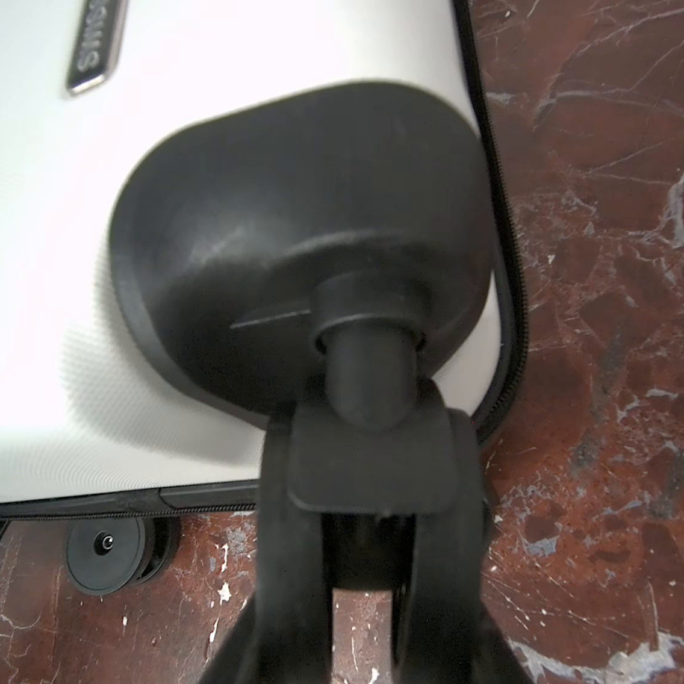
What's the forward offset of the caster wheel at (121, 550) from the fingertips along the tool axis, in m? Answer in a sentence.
Along where the gripper points, the separation between its tips and the caster wheel at (121, 550) is 0.121m.
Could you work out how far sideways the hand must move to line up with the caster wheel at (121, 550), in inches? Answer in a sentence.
The side-to-side move that centers the gripper on the caster wheel at (121, 550) is 5.8in left.
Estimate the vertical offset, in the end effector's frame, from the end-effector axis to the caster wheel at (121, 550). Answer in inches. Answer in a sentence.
In the gripper's own frame, the vertical correction needed to align with the caster wheel at (121, 550) is 5.0in down.
